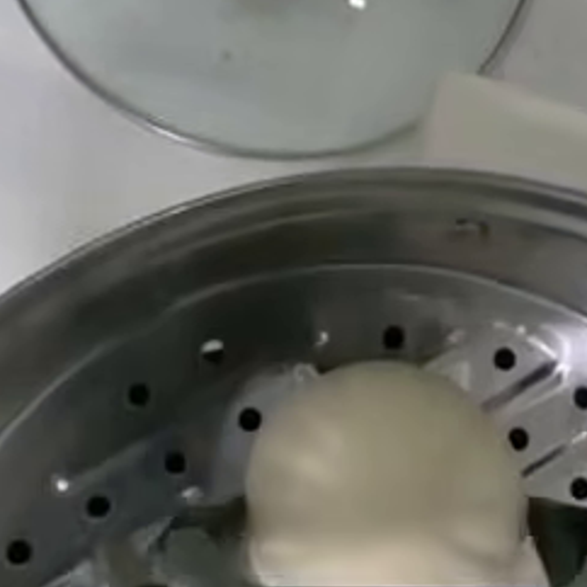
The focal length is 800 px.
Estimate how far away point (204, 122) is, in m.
0.40
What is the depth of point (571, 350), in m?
0.24
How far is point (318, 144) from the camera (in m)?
0.40
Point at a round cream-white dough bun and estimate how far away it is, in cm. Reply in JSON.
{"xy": [382, 476], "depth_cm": 22.8}
